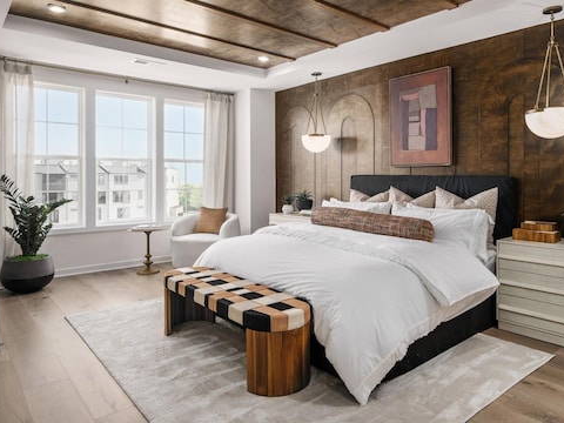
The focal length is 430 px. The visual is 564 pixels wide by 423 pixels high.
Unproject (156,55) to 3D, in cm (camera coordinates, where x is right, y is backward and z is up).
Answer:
(-130, -457, 162)

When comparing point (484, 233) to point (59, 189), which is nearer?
point (484, 233)

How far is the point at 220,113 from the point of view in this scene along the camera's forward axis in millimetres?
6309

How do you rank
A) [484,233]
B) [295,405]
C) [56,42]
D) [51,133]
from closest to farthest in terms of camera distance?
[295,405] → [484,233] → [56,42] → [51,133]

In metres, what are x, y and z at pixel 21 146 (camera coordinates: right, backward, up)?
(-2.89, -4.97, 0.73)

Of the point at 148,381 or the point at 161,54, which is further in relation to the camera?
the point at 161,54

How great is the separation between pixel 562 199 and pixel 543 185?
185 mm

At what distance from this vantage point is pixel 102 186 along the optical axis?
5.68 m

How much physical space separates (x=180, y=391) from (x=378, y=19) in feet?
10.4

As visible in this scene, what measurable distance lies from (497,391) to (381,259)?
3.25 ft

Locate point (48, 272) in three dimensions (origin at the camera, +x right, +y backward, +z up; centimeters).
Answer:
(-240, -459, -62)

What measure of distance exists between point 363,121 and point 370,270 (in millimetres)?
2871

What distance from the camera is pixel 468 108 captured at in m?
3.96

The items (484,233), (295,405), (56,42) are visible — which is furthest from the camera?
(56,42)

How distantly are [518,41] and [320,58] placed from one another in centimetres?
195

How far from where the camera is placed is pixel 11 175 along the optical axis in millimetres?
4854

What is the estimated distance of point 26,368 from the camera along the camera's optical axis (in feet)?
9.11

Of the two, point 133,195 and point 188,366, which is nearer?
point 188,366

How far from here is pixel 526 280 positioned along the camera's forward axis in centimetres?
310

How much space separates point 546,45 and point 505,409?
2843 millimetres

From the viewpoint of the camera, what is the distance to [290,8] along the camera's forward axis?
347 centimetres

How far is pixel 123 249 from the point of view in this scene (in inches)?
227

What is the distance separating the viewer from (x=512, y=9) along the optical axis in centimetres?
313
